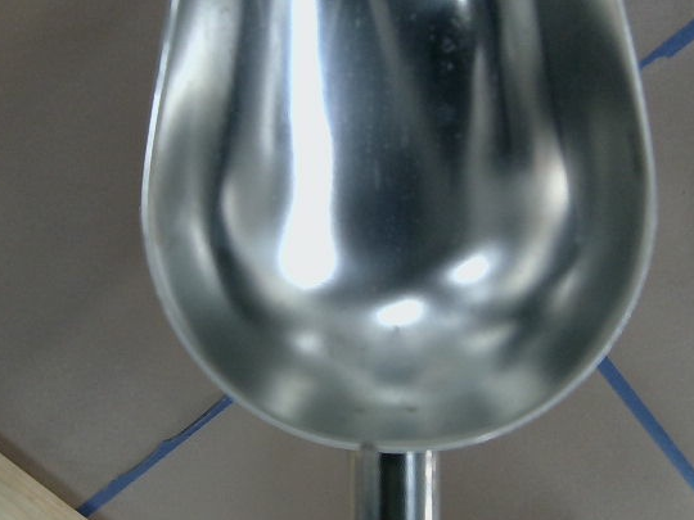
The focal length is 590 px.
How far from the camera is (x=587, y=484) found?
434mm

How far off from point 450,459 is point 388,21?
13.53 inches

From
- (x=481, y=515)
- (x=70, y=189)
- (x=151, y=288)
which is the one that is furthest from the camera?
(x=481, y=515)

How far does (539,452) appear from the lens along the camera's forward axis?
16.57 inches

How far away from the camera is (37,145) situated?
0.325 meters

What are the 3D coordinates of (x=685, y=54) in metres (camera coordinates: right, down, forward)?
(0.191, -0.116, 0.339)

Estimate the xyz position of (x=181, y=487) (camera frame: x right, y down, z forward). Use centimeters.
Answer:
(-11.3, 15.6, 40.4)

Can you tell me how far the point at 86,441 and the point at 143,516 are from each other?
0.070 m

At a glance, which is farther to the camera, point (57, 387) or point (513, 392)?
point (57, 387)

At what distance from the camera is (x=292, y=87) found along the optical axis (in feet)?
0.448

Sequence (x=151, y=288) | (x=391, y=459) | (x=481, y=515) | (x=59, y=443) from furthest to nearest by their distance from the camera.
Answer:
(x=481, y=515) > (x=59, y=443) > (x=151, y=288) > (x=391, y=459)

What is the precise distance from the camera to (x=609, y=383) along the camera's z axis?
40.7 cm

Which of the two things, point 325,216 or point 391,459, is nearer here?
point 391,459

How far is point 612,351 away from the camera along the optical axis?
399 millimetres

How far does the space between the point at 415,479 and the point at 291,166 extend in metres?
0.071

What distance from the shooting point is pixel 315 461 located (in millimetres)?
406

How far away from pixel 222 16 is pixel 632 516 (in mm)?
465

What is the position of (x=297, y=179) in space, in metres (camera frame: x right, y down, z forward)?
(-0.011, -0.018, 0.133)

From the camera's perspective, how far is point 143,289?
1.170 feet

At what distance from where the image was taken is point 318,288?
128 mm

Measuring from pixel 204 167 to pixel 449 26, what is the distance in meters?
0.067

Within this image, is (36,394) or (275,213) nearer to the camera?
(275,213)

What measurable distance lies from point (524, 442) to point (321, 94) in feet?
1.154
